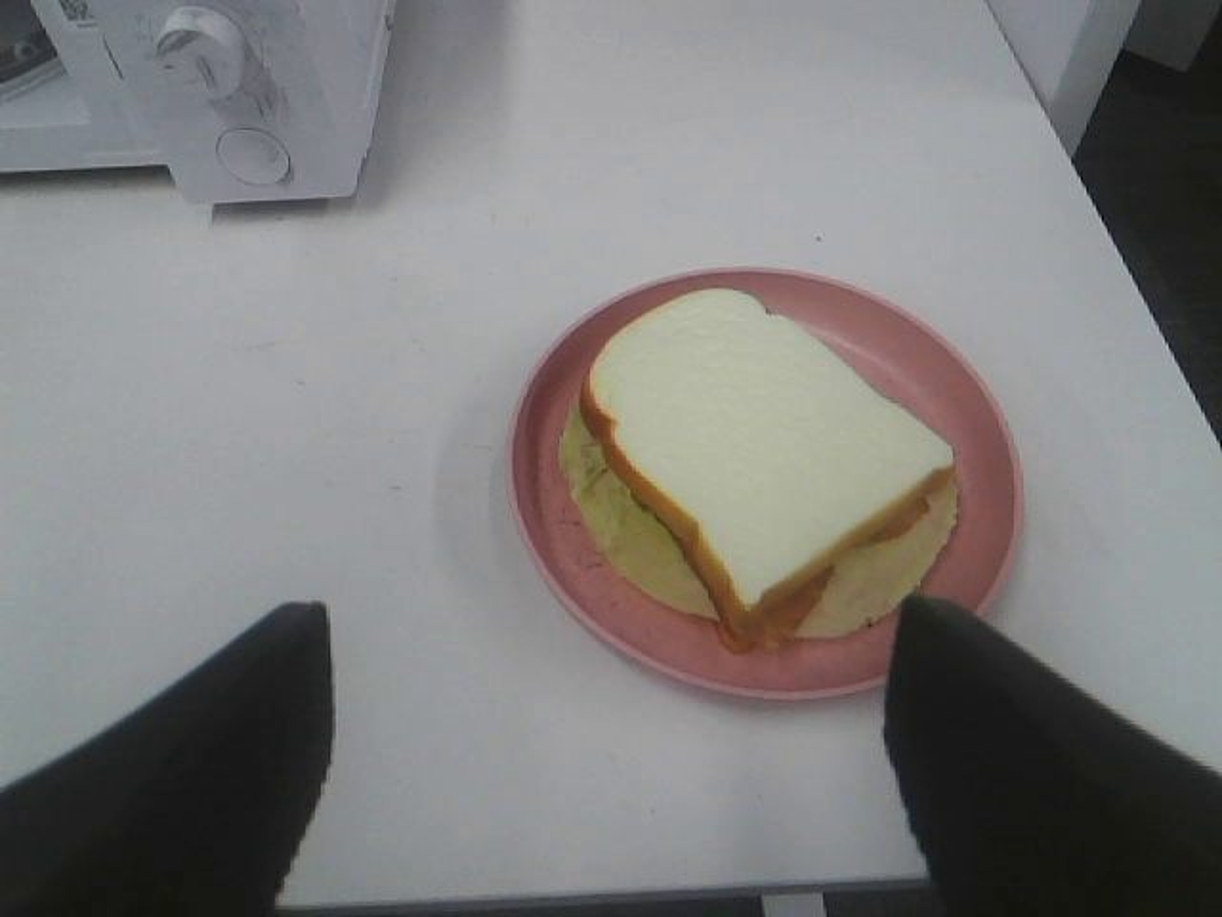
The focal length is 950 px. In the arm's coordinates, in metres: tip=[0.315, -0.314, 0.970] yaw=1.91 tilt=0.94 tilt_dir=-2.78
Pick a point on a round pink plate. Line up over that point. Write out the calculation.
Round pink plate: pixel (575, 554)
Going straight down, the gripper lands at: (608, 906)
Offset right in the picture ≈ -0.013 m
Offset up in the picture ≈ 0.131 m
Picture right, in the arm's axes = (cos(yaw), sin(yaw)) = (cos(1.91), sin(1.91)) = (-0.333, 0.943)
Picture up, in the arm's axes = (-sin(yaw), cos(yaw)) = (-0.943, -0.333)
Move = offset right × picture right + offset up × picture up = -0.013 × (-0.333, 0.943) + 0.131 × (-0.943, -0.333) = (-0.119, -0.056) m
Target = tip + move = (0.315, -0.314) + (-0.119, -0.056) = (0.196, -0.370) m
Length of the move = √((-0.119)² + (-0.056)²) = 0.132 m
Lined up before moving (within 0.02 m)? 0.132 ≥ 0.02, so no
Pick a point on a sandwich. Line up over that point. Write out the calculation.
Sandwich: pixel (764, 449)
Going straight down, the gripper lands at: (608, 906)
Offset right in the picture ≈ 0.061 m
Offset up in the picture ≈ 0.152 m
Picture right, in the arm's axes = (cos(yaw), sin(yaw)) = (cos(1.91), sin(1.91)) = (-0.333, 0.943)
Picture up, in the arm's axes = (-sin(yaw), cos(yaw)) = (-0.943, -0.333)
Move = offset right × picture right + offset up × picture up = 0.061 × (-0.333, 0.943) + 0.152 × (-0.943, -0.333) = (-0.164, 0.007) m
Target = tip + move = (0.315, -0.314) + (-0.164, 0.007) = (0.151, -0.307) m
Length of the move = √((-0.164)² + 0.007²) = 0.164 m
Lined up before moving (within 0.02 m)? 0.164 ≥ 0.02, so no
